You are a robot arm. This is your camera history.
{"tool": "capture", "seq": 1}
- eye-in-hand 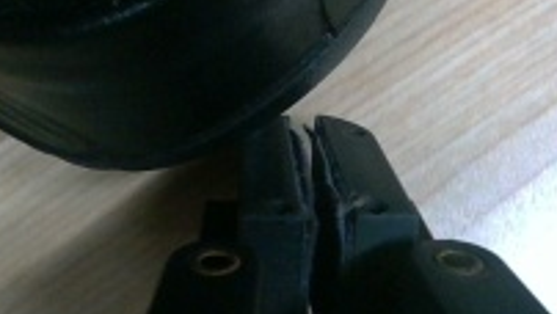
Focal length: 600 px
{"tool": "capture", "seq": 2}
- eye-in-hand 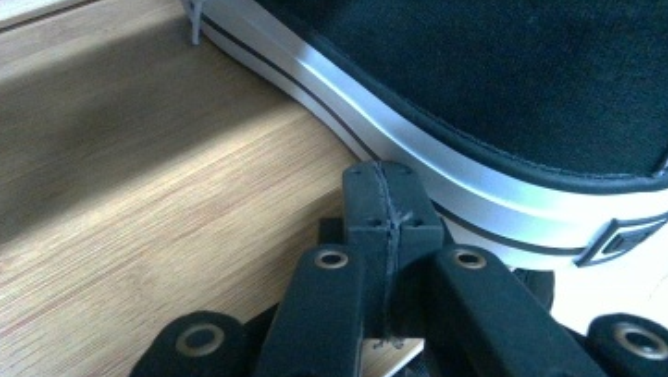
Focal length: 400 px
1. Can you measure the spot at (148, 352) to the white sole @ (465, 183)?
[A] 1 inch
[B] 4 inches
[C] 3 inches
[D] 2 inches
C
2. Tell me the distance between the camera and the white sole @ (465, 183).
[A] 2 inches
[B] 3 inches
B
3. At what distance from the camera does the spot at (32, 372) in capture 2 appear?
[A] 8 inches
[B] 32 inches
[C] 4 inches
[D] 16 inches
C
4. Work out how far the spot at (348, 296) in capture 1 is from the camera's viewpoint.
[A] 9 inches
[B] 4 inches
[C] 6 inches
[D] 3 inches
D
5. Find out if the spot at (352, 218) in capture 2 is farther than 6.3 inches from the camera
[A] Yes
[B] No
B
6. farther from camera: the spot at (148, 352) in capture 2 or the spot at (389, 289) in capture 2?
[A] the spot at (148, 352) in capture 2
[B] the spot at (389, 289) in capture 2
B
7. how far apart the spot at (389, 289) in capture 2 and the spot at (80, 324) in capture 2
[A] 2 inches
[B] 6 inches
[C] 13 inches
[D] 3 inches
D
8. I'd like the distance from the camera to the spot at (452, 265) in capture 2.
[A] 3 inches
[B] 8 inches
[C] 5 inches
A
